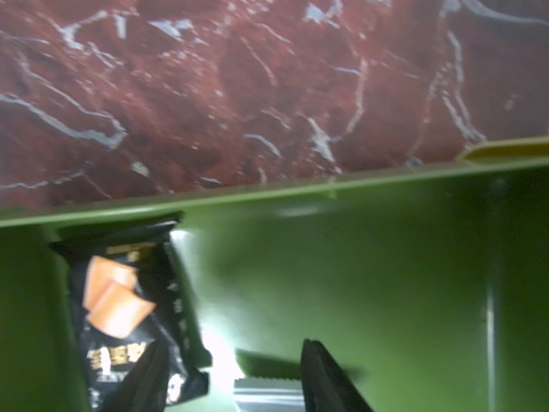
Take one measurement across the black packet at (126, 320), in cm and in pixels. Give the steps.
Actual size ~ 4.3 cm
Edges: (74, 332), (184, 308)
Size in pixels = sqrt((184 - 74)**2 + (332 - 308)**2) = 113 px
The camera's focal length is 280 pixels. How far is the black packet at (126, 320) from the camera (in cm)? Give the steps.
Distance from the camera = focal length * actual size / size in pixels = 280 * 4.3 / 113 = 10.7 cm
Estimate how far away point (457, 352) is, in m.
0.126
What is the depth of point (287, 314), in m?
0.126
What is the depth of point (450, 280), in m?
0.123
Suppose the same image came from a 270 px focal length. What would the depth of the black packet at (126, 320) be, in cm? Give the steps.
Distance from the camera = focal length * actual size / size in pixels = 270 * 4.3 / 113 = 10.3 cm
